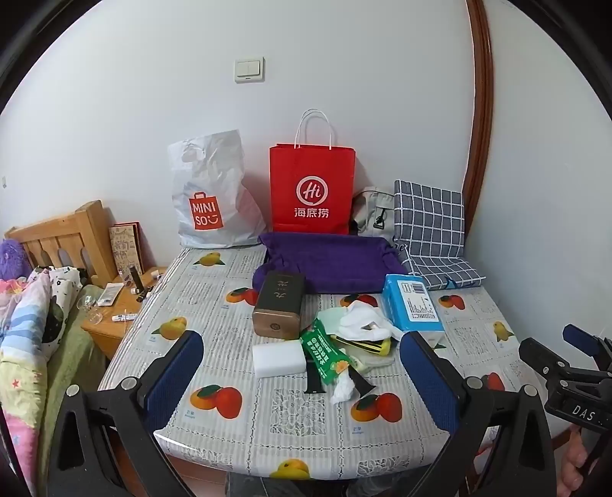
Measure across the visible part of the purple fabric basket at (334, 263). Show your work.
Actual size ≈ 34.3 cm
Edges: (267, 261), (403, 267)
Size in the image = √((403 - 267)² + (267 - 261)²) = 136 px
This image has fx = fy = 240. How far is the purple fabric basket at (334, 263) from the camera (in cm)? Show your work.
Depth = focal length × actual size / size in the image = 240 × 34.3 / 136 = 60.5 cm
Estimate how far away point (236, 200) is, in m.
0.55
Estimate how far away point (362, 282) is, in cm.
50.0
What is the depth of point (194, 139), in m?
0.45
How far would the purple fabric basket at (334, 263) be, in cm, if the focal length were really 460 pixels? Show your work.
Depth = focal length × actual size / size in the image = 460 × 34.3 / 136 = 116.0 cm
